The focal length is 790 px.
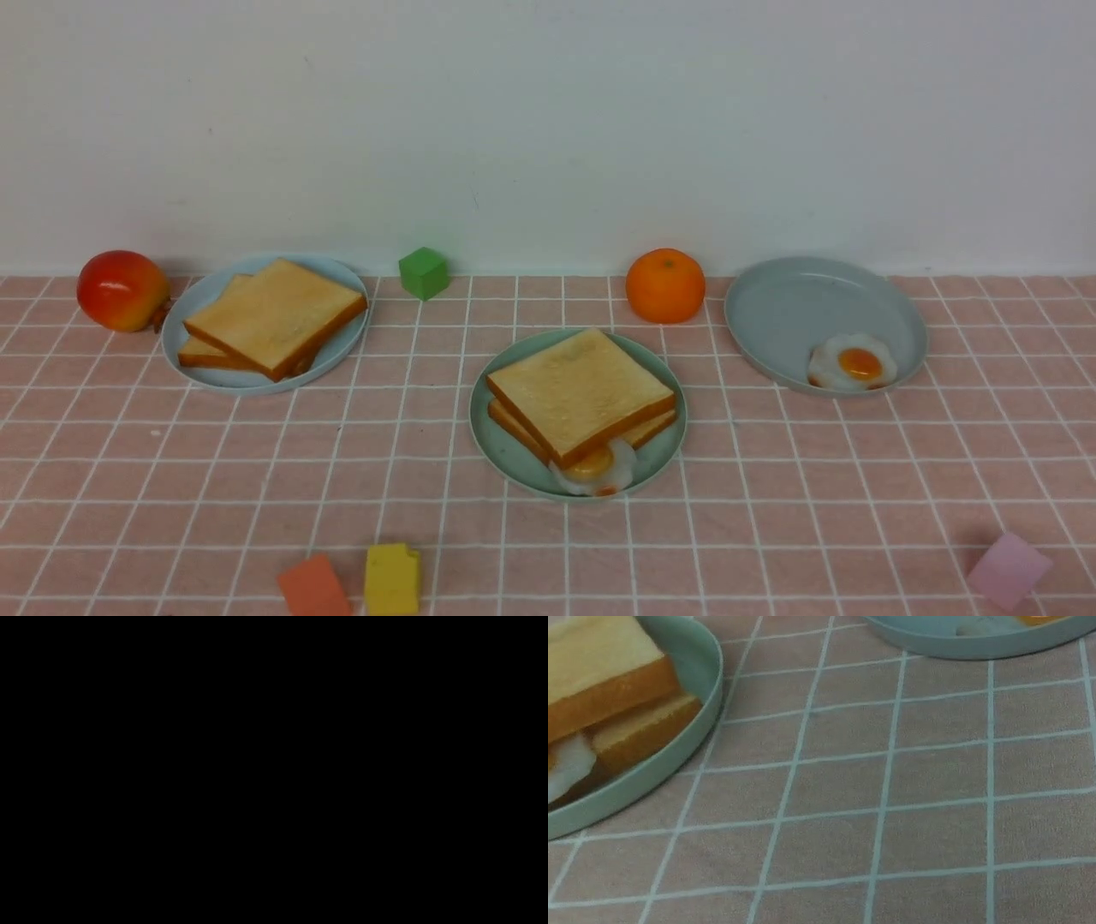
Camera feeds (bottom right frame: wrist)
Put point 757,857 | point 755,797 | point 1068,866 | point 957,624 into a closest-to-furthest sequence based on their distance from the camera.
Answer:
point 1068,866, point 757,857, point 755,797, point 957,624

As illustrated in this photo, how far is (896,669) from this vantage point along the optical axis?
428mm

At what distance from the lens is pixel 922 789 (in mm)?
352

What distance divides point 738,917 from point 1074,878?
0.134 metres

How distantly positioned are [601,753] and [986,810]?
192mm

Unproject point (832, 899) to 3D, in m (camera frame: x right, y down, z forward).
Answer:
(0.004, 0.052, 0.317)

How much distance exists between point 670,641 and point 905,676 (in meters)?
0.149

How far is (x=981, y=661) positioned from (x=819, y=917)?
17.5 centimetres

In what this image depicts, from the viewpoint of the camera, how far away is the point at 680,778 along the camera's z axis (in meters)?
0.406

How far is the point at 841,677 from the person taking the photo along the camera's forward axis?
43.6 centimetres

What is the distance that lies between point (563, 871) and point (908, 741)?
16.6cm

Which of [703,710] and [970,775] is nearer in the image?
[970,775]

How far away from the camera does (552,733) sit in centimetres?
39.5

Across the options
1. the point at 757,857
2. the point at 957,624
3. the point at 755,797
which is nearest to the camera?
the point at 757,857

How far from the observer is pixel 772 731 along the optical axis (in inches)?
16.37

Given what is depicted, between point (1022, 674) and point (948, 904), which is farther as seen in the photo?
point (1022, 674)

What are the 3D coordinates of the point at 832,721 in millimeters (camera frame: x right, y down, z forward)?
(5, -24, 407)

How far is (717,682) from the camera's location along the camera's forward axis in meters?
0.425

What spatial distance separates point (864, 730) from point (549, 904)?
0.161 metres

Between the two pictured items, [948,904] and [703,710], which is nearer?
[948,904]

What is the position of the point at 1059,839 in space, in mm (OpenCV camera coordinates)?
(94, 27, 306)

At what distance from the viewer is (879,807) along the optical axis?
0.350 meters

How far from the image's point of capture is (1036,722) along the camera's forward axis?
364 millimetres
